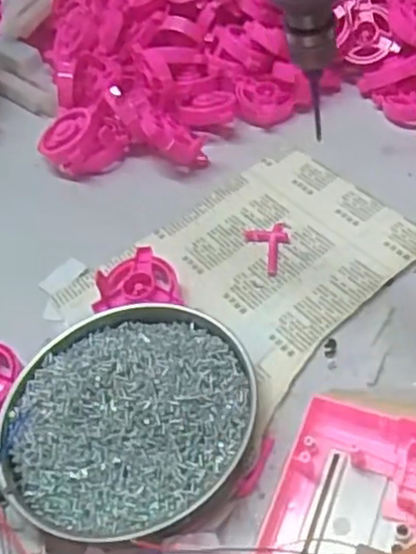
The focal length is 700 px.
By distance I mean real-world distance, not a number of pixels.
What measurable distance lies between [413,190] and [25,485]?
1.004 ft

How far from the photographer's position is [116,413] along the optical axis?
1.275 feet

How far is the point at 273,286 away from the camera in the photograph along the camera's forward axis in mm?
444

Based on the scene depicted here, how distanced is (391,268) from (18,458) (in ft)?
0.79

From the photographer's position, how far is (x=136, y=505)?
1.186ft

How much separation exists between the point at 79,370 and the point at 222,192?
174 millimetres

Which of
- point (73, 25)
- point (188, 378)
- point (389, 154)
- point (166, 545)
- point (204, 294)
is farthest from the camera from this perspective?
point (73, 25)

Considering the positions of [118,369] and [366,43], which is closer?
[118,369]

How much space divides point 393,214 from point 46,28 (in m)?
0.37

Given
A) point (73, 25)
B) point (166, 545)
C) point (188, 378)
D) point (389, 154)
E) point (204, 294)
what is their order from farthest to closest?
point (73, 25) > point (389, 154) > point (204, 294) > point (188, 378) > point (166, 545)

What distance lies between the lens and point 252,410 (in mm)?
375

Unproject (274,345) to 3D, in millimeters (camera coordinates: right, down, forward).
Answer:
(40, 40, 414)

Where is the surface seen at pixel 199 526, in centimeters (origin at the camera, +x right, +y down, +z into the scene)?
(-0.4, 12.2, 34.9)

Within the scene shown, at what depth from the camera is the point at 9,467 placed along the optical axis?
0.38 m

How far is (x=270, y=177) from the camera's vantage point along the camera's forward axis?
19.85 inches

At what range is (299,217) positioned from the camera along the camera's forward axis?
18.58 inches

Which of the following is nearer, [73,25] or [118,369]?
[118,369]

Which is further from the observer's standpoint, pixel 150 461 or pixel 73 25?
pixel 73 25

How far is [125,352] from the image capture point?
40.6 cm

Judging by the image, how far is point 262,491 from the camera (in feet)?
1.19

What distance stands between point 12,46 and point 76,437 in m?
0.38

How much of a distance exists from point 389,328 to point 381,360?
23 millimetres

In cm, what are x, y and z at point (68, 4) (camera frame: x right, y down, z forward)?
(-12.4, -24.3, 62.6)
